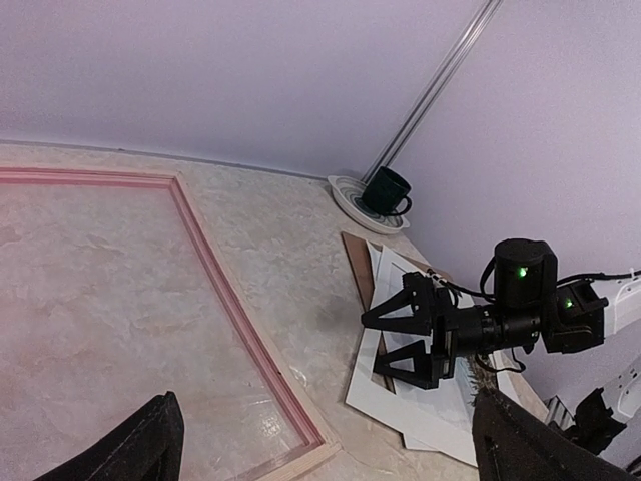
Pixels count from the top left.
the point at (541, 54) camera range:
632 millimeters
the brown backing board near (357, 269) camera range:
585 millimeters
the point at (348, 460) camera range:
304 millimeters
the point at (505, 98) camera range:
709 millimeters
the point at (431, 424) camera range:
392 millimeters
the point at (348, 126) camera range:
790 millimeters
